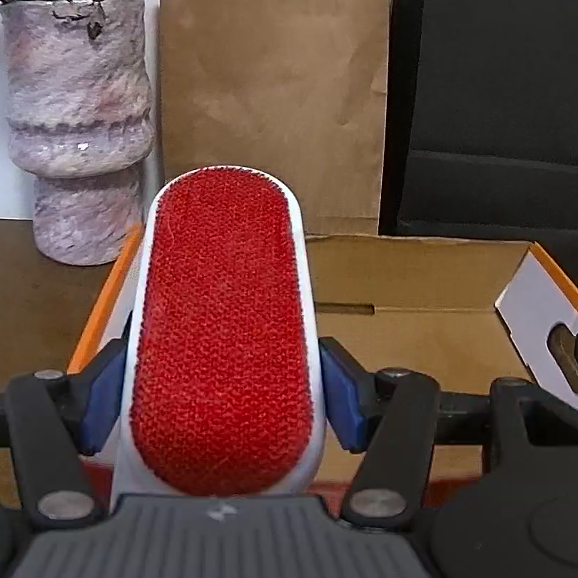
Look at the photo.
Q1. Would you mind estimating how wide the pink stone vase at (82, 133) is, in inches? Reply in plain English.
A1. Width-wise, the pink stone vase at (82, 133) comes in at 4.9 inches.

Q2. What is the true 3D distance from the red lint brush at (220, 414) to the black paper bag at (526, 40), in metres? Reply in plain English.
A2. The distance from the red lint brush at (220, 414) to the black paper bag at (526, 40) is 0.406 metres.

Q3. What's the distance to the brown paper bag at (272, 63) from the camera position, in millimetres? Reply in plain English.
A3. The brown paper bag at (272, 63) lies at roughly 443 millimetres from the camera.

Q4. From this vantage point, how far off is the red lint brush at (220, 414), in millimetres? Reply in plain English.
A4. The depth of the red lint brush at (220, 414) is 120 millimetres.

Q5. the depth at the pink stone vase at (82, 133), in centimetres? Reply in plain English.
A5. The distance from the camera to the pink stone vase at (82, 133) is 41.7 centimetres.

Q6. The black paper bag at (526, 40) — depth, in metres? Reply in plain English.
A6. The distance from the camera to the black paper bag at (526, 40) is 0.373 metres.

